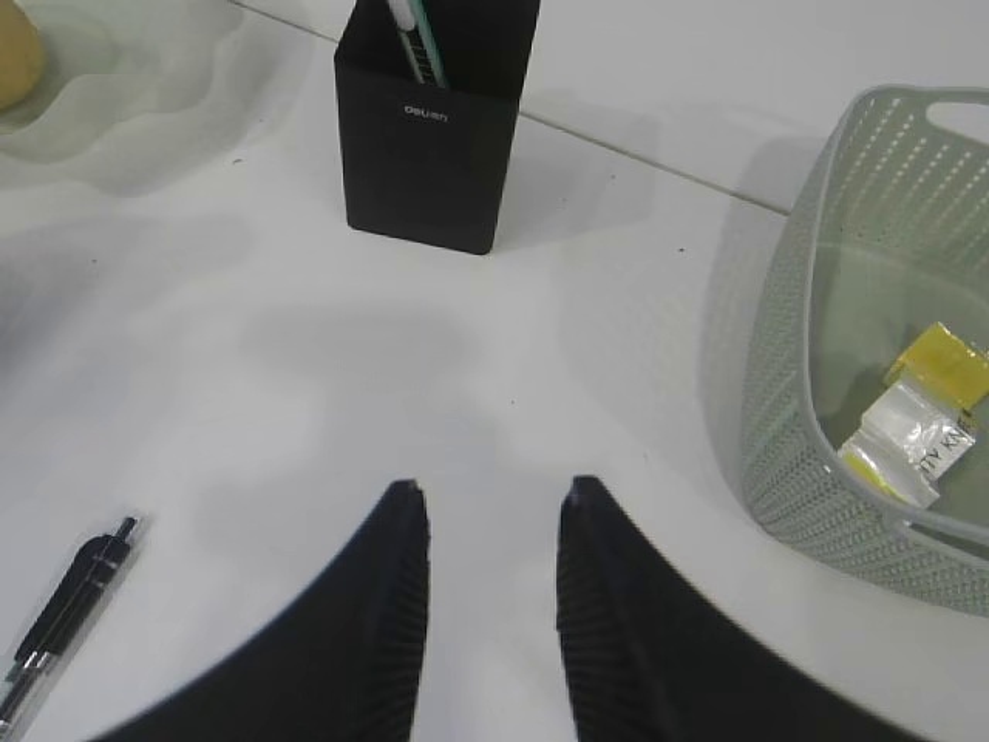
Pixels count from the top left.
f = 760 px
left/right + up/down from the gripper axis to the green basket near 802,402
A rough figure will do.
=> Right 4 inches and down 2 inches
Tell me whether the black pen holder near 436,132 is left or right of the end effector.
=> Left
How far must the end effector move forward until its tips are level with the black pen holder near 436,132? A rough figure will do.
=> 9 inches
